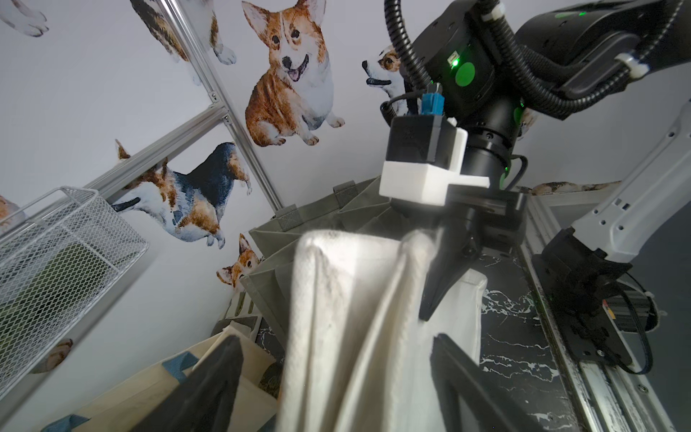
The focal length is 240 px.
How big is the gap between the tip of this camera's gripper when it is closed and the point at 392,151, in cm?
10.3

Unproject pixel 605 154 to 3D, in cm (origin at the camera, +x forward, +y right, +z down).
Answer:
(56.8, 62.9, -12.4)

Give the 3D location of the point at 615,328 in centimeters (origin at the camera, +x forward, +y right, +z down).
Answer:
(39.2, 45.0, 17.9)

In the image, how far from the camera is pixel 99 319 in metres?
0.435

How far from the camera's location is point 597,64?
0.176 metres

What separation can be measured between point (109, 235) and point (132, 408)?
0.234 m

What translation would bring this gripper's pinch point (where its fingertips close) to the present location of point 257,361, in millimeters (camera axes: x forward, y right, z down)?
(294, -130, 177)

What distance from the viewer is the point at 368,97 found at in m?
0.625

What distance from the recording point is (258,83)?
0.672 metres

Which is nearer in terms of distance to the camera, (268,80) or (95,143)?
(95,143)

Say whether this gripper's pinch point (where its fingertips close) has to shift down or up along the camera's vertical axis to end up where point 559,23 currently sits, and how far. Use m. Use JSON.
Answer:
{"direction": "up", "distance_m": 0.191}

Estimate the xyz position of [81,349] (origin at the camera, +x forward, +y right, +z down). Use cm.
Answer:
(41.0, -43.5, 22.1)

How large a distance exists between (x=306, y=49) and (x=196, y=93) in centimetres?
32.2

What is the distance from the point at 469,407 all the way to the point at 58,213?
561 mm

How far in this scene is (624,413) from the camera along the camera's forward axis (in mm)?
338

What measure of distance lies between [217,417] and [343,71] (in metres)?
0.655

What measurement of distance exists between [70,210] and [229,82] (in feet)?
1.555

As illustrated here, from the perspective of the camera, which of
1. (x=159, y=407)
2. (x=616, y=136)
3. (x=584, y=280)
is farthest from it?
(x=616, y=136)

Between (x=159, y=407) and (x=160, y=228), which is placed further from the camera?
(x=160, y=228)

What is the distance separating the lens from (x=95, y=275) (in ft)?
1.139

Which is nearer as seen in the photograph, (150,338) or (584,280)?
(584,280)

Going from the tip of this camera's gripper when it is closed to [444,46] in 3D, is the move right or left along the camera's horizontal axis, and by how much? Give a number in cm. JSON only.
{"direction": "right", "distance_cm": 7.5}

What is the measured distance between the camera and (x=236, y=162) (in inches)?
30.43

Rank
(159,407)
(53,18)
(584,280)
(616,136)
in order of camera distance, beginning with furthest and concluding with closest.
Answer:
1. (616,136)
2. (53,18)
3. (584,280)
4. (159,407)

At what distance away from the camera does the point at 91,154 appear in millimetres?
445

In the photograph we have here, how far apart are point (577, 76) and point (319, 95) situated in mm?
561

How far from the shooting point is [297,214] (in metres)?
0.424
